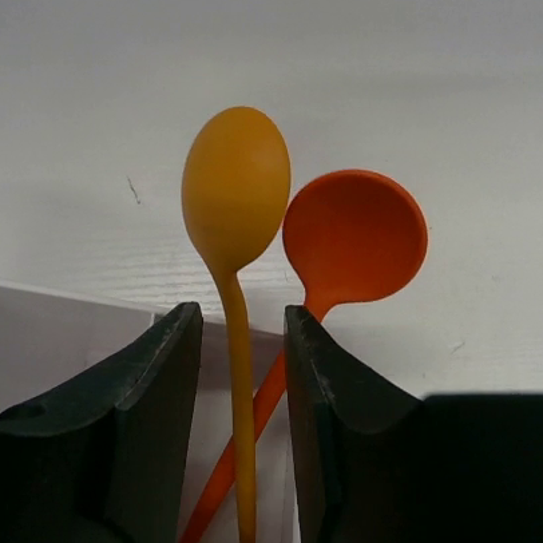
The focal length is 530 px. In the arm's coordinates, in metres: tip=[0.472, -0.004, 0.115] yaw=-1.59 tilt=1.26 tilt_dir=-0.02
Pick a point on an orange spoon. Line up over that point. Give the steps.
Orange spoon: pixel (355, 237)
Spot straight below the gripper: (241, 314)
Offset right in the picture ~ 0.033 m
Offset up in the picture ~ 0.020 m
Picture right, in the arm's axes = (cos(yaw), sin(yaw)) = (cos(-1.59), sin(-1.59)) = (-0.019, -1.000)
Picture up, in the arm's axes = (-sin(yaw), cos(yaw)) = (1.000, -0.019)
Move = offset right * picture right + offset up * picture up = 0.033 * (-0.019, -1.000) + 0.020 * (1.000, -0.019) = (0.019, -0.033) m
New position = tip + move = (0.472, -0.004) + (0.019, -0.033) = (0.491, -0.037) m
Distance to move = sqrt(0.019**2 + (-0.033)**2) = 0.038 m
Lined up already (within 0.02 m)? 0.038 >= 0.02, so no
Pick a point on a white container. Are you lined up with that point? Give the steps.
White container: pixel (27, 341)
Spot straight below the gripper: (241, 314)
Offset right in the picture ~ -0.068 m
Offset up in the picture ~ -0.004 m
Picture right, in the arm's axes = (cos(yaw), sin(yaw)) = (cos(-1.59), sin(-1.59)) = (-0.019, -1.000)
Picture up, in the arm's axes = (-sin(yaw), cos(yaw)) = (1.000, -0.019)
Move = offset right * picture right + offset up * picture up = -0.068 * (-0.019, -1.000) + (-0.004) * (1.000, -0.019) = (-0.003, 0.068) m
New position = tip + move = (0.472, -0.004) + (-0.003, 0.068) = (0.469, 0.064) m
Distance to move = sqrt((-0.003)**2 + 0.068**2) = 0.068 m
Lined up (within 0.02 m)? 0.068 >= 0.02, so no
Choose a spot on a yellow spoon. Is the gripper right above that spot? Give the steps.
Yellow spoon: pixel (236, 187)
Spot straight below the gripper: (241, 314)
Offset right in the picture ~ 0.000 m
Offset up in the picture ~ 0.023 m
Picture right, in the arm's axes = (cos(yaw), sin(yaw)) = (cos(-1.59), sin(-1.59)) = (-0.019, -1.000)
Picture up, in the arm's axes = (-sin(yaw), cos(yaw)) = (1.000, -0.019)
Move = offset right * picture right + offset up * picture up = 0.000 * (-0.019, -1.000) + 0.023 * (1.000, -0.019) = (0.023, 0.000) m
New position = tip + move = (0.472, -0.004) + (0.023, 0.000) = (0.495, -0.004) m
Distance to move = sqrt(0.023**2 + 0.000**2) = 0.023 m
Lined up (within 0.02 m)? 0.023 >= 0.02, so no
